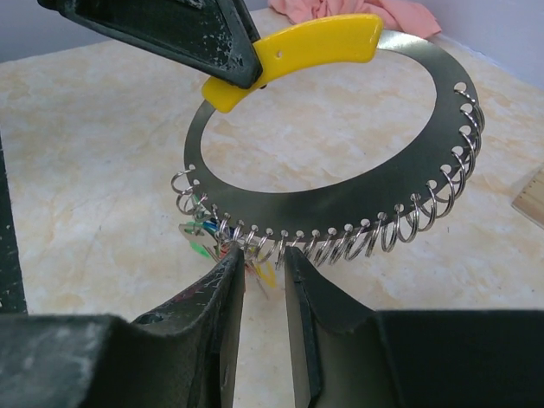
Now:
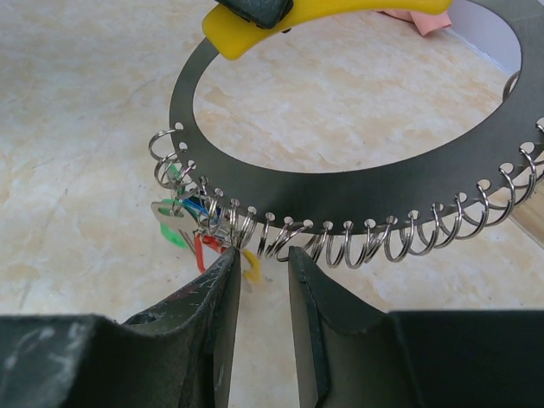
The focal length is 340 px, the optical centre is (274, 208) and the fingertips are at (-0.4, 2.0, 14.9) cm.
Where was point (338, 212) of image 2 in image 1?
[322, 221]
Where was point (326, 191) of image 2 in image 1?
[312, 204]
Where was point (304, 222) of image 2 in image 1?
[297, 232]
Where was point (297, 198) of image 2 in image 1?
[289, 214]
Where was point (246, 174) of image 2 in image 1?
[246, 199]
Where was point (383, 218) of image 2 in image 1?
[358, 222]
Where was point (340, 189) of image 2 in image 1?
[322, 199]
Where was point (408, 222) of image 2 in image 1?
[377, 223]
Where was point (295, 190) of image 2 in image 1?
[287, 207]
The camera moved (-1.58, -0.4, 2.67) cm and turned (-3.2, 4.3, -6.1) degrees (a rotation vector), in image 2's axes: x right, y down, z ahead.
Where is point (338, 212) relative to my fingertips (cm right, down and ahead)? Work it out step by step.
Match in image 1: (322, 221)
Lens distortion: small
With the camera's turn undone = (322, 221) rotated by (3.2, -4.3, 6.1) degrees = (296, 206)
Disparity in x = 296 - 338 = -42 px
Pixels from centre = 296 - 274 = 22 px
Depth = (focal length * move right - pixels from centre * move ahead) / disparity = (340 * (-1.58) - 22 * 2.67) / (-42) = (-537.2 - 58.74) / (-42) = -595.94 / (-42) = 14.2 cm
Right of the camera = (x - centre x) * depth / focal length = (338 - 274) * 14.2 / 340 = 2.7 cm
Down from the camera = (y - centre y) * depth / focal length = (212 - 208) * 14.2 / 340 = 0.2 cm
From the fingertips = (right, down, depth) - fingertips = (2.7, 0.2, 14.2) - (-0.4, 2.0, 14.9) = (3.1, -1.8, -0.7) cm
Is that point where the fingertips would close? maybe
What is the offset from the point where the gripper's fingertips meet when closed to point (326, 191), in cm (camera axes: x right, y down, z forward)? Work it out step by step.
Match in image 1: (312, 204)
Lens distortion: small
With the camera's turn undone = (312, 204) rotated by (3.2, -4.3, 6.1) degrees = (288, 188)
Disparity in x = 288 - 326 = -38 px
Pixels from centre = 288 - 274 = 14 px
Depth = (focal length * move right - pixels from centre * move ahead) / disparity = (340 * (-1.58) - 14 * 2.67) / (-38) = (-537.2 - 37.38) / (-38) = -574.58 / (-38) = 15.1 cm
Right of the camera = (x - centre x) * depth / focal length = (326 - 274) * 15.1 / 340 = 2.3 cm
Down from the camera = (y - centre y) * depth / focal length = (191 - 208) * 15.1 / 340 = -0.8 cm
From the fingertips = (right, down, depth) - fingertips = (2.3, -0.8, 15.1) - (-0.4, 2.0, 14.9) = (2.7, -2.8, 0.2) cm
Is that point where the fingertips would close? no
